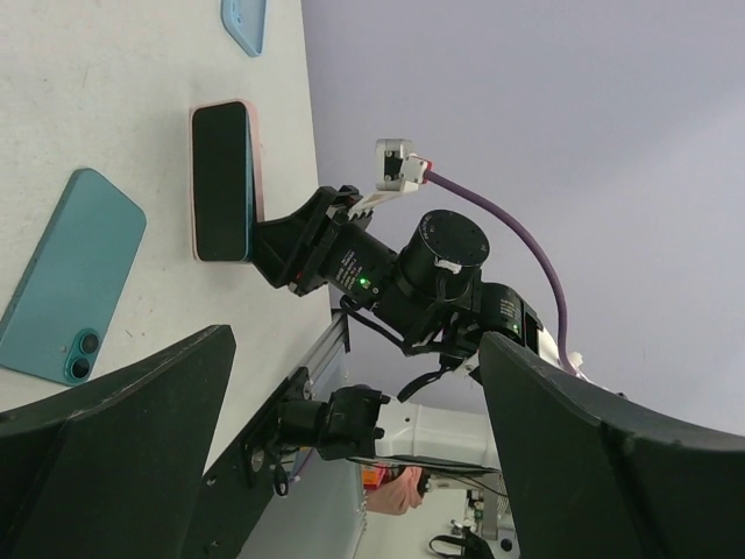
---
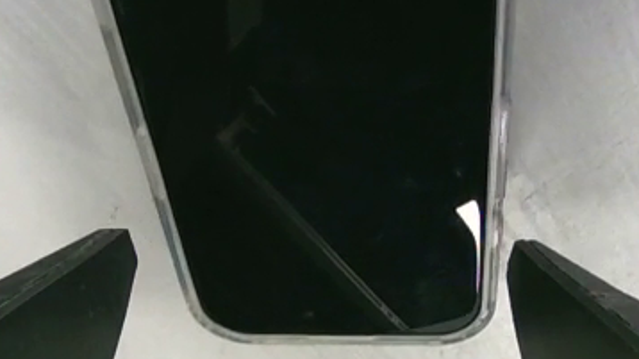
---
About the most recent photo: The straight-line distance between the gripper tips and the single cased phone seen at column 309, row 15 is 2 inches.
